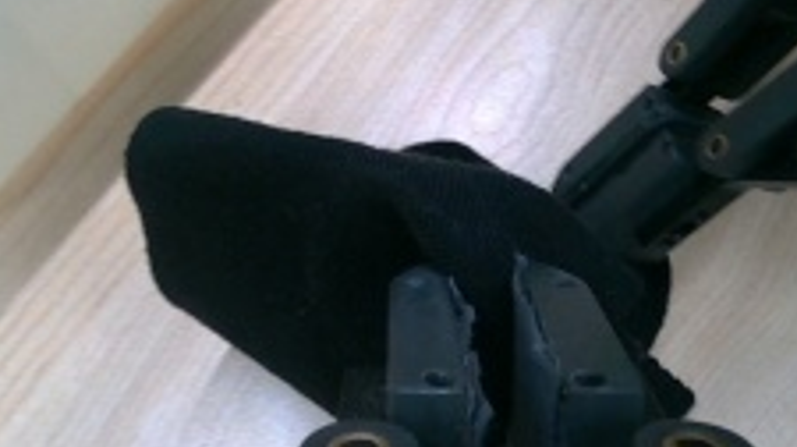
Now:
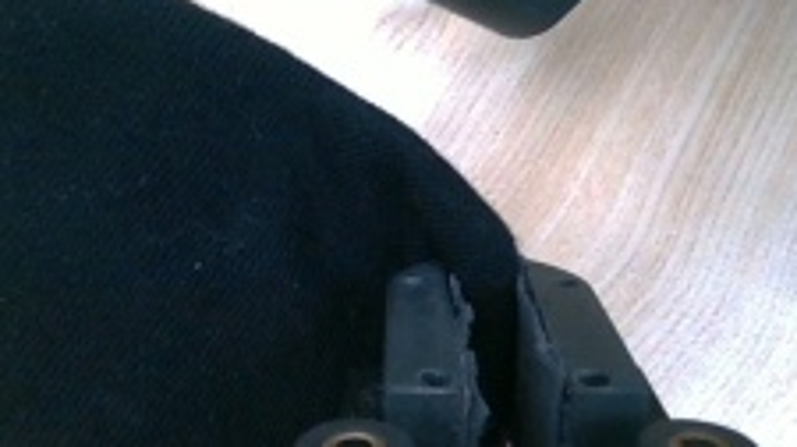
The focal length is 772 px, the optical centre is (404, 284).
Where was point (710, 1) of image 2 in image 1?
hidden
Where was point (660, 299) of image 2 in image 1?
[748, 319]
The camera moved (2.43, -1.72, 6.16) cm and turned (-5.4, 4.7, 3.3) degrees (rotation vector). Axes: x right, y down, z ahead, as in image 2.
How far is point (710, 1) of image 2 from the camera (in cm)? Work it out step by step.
In image 1: hidden, so can't triangulate
Estimated depth ≈ 15.0 cm
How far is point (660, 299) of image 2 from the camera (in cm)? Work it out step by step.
In image 1: (748, 319)
Lens distortion: small
Corrected for the turn = (748, 319) rotated by (5.4, -4.7, -3.3) degrees = (674, 229)
Shift in y = 229 - 299 = -70 px
Pixels from centre = 229 - 284 = -55 px
Depth = (focal length × move down - pixels from centre × move ahead) / shift = (772 × (-1.72) - (-55) × 6.16) / (-70) = (-1327.84 - (-338.8)) / (-70) = -989.04 / (-70) = 14.1 cm
